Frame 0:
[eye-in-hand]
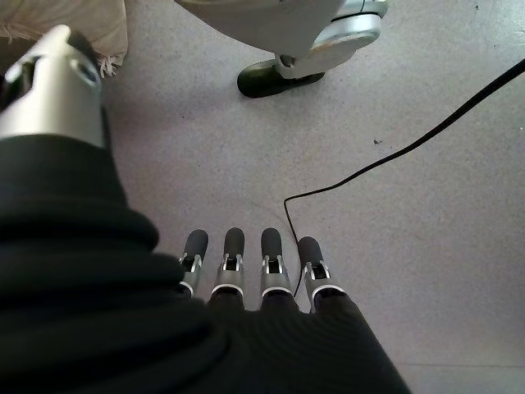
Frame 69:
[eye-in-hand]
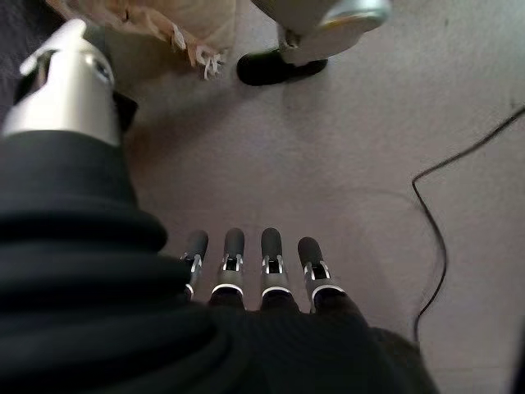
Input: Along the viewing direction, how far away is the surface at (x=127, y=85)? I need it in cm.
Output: 59.4 cm
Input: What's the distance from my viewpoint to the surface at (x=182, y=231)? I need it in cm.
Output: 67.5 cm
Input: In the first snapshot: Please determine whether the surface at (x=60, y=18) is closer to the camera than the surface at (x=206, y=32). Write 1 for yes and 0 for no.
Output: 1
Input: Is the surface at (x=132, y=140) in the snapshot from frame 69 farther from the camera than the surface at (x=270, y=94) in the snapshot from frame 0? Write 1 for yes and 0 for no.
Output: 1
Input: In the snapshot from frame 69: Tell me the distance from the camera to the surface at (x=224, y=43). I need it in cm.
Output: 52.0 cm
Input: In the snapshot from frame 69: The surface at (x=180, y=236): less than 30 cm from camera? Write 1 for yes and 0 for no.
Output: 0
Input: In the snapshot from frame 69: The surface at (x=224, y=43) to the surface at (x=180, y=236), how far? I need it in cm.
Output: 46.8 cm
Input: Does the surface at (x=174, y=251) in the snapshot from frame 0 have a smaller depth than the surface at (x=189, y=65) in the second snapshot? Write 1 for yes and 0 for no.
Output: 0
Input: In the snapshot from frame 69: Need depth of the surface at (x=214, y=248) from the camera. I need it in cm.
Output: 67.2 cm
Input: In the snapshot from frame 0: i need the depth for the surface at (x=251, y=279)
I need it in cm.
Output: 67.6 cm
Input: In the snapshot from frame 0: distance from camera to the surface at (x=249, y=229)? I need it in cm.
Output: 62.6 cm
